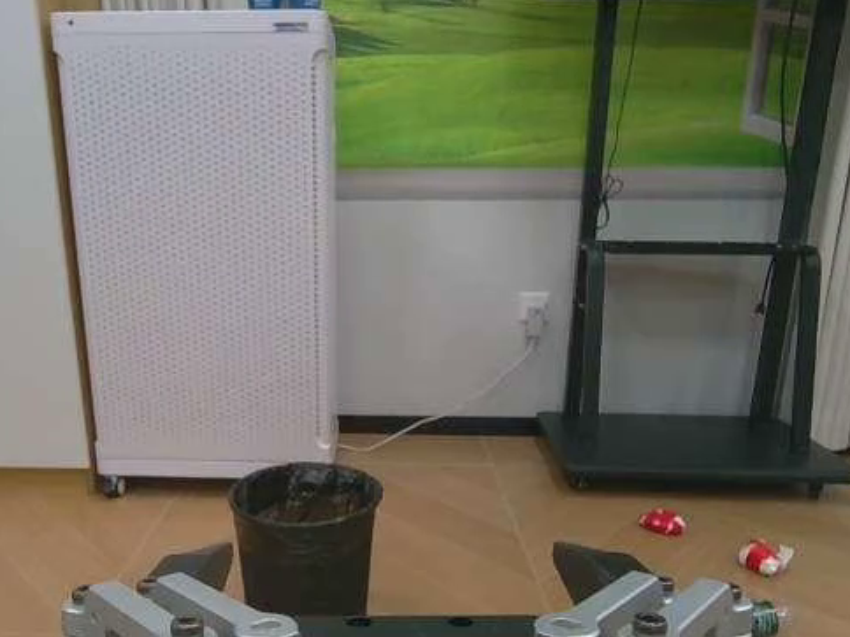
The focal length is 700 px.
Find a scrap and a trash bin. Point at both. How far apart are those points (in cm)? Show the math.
Scrap: pixel (662, 522), depth ~ 150.5 cm
Trash bin: pixel (306, 539), depth ~ 98.3 cm
Offset across the image ~ 74.1 cm
Depth offset = 150.5 - 98.3 = 52.2 cm
Distance = sqrt(offset across the image**2 + depth offset**2) = sqrt(74.1**2 + 52.2**2) = 90.6 cm
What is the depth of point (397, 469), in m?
1.860
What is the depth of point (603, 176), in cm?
188.4
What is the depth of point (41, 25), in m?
1.388
